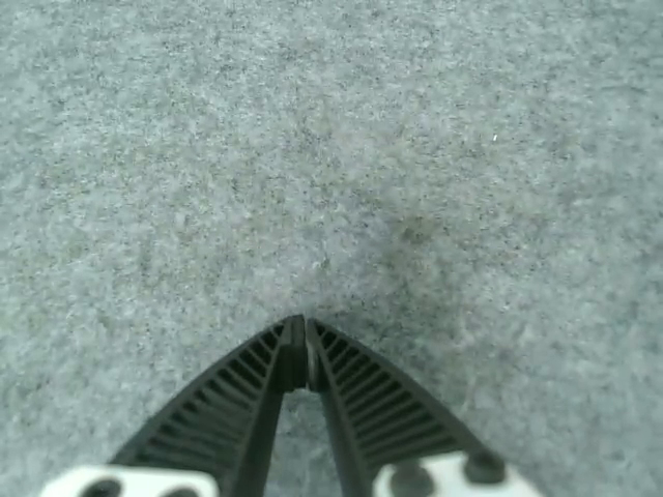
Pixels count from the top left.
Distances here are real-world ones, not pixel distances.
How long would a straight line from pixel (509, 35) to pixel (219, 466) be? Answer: Estimated: 23.3 centimeters.
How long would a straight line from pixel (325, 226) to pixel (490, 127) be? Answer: Estimated: 8.8 centimeters.
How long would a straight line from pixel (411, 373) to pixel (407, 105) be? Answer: Estimated: 11.8 centimeters.
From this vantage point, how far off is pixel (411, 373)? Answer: Approximately 16.2 centimeters.
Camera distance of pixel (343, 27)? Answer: Its depth is about 22.7 centimeters.
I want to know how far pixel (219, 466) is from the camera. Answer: That's 8.0 centimeters.
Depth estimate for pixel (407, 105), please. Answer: Its depth is about 21.0 centimeters.
